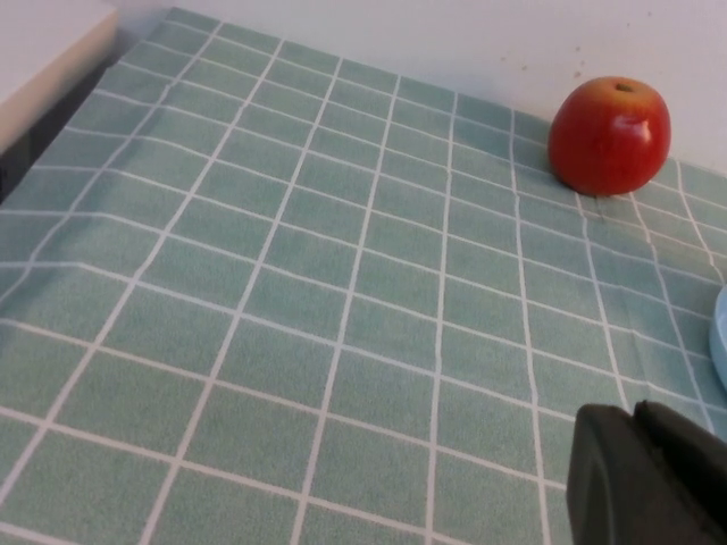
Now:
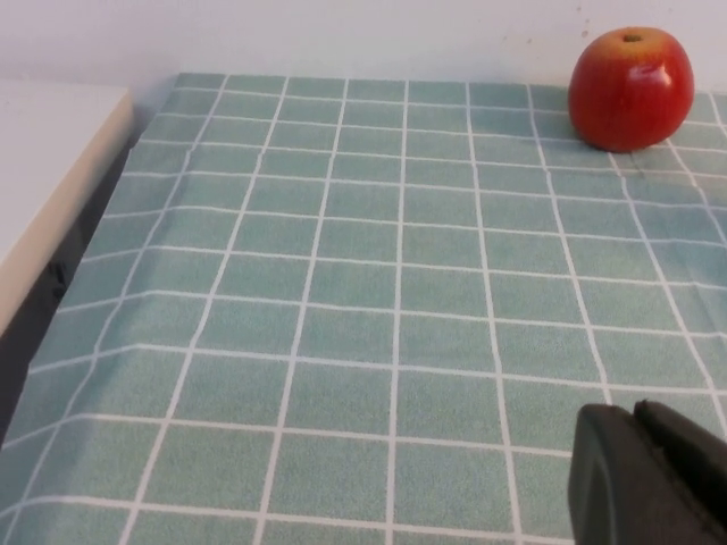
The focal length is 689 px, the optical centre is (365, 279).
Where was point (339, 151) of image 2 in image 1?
[320, 125]
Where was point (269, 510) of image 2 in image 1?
[186, 457]
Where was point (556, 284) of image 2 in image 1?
[506, 302]
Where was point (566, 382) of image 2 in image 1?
[499, 395]
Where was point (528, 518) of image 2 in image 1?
[441, 517]
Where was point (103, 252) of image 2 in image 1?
[58, 163]
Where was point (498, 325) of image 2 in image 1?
[445, 328]
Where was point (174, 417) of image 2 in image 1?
[103, 344]
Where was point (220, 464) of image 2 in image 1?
[143, 402]
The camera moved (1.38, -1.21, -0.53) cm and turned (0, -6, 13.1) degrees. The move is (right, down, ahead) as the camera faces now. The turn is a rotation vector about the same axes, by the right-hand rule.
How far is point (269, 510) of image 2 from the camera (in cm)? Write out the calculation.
Same point in image 1: (186, 457)
Lens distortion: small
Corrected for the turn = (186, 457) rotated by (0, 6, -13.1) degrees = (304, 481)
Parallax in x = 304 - 269 = 35 px
Pixels from centre = 304 - 365 = -61 px
Depth = (focal length · move right - pixels from centre · move ahead) / parallax = (689 · 1.38 - (-61) · (-0.53)) / 35 = (950.82 - 32.33) / 35 = 918.49 / 35 = 26.2 cm
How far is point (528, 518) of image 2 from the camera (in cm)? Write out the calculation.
Same point in image 1: (441, 517)
Lens distortion: small
Corrected for the turn = (441, 517) rotated by (0, 6, -13.1) degrees = (568, 490)
Parallax in x = 568 - 528 = 40 px
Pixels from centre = 568 - 365 = 203 px
Depth = (focal length · move right - pixels from centre · move ahead) / parallax = (689 · 1.38 - 203 · (-0.53)) / 40 = (950.82 - (-107.59)) / 40 = 1058.41 / 40 = 26.5 cm
